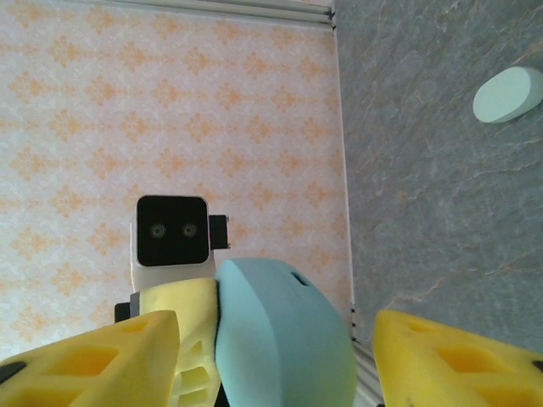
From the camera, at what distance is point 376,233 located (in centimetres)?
56.3

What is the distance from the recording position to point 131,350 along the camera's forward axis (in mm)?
68

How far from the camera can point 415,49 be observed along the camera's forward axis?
1.477 ft

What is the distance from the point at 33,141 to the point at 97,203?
15.8 cm

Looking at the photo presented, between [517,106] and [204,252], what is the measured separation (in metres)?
0.295

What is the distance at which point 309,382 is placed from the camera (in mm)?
78

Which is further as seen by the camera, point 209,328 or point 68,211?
point 68,211

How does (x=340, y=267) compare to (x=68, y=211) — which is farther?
(x=340, y=267)

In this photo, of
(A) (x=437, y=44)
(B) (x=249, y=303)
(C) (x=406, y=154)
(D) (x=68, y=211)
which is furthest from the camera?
(D) (x=68, y=211)

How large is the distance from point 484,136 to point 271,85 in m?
0.480

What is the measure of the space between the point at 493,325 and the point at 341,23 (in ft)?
1.904

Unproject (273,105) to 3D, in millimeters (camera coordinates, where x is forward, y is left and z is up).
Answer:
(727, 3, 209)

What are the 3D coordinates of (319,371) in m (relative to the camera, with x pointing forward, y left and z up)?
(0.080, -0.011, -0.042)

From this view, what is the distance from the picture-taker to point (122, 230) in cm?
63.2

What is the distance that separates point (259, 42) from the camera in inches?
28.61

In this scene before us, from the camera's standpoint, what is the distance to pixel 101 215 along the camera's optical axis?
0.624 metres

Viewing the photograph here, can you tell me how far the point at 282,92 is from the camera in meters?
0.733

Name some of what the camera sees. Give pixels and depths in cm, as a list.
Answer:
- case (284,348): 8.0 cm
